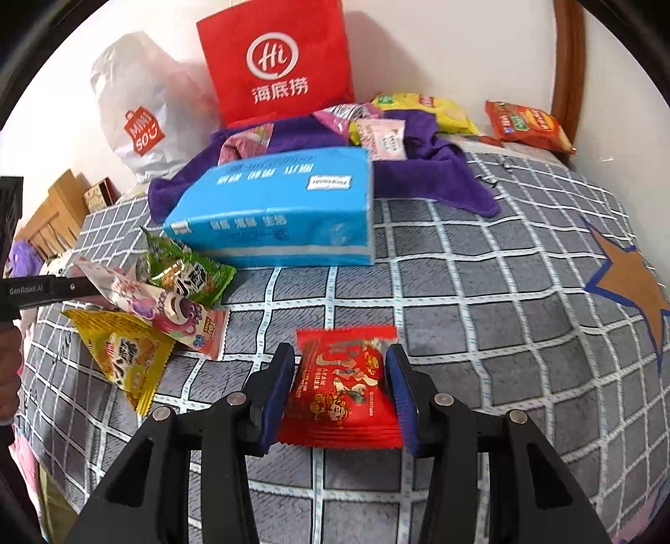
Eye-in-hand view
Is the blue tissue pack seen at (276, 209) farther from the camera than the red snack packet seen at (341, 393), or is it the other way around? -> blue tissue pack
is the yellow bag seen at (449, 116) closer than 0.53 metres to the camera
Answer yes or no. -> Yes.
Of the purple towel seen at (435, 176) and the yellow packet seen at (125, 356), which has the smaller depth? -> yellow packet
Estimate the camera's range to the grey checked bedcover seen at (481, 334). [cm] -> 14
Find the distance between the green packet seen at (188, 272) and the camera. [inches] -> 6
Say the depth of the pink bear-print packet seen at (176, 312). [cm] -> 14
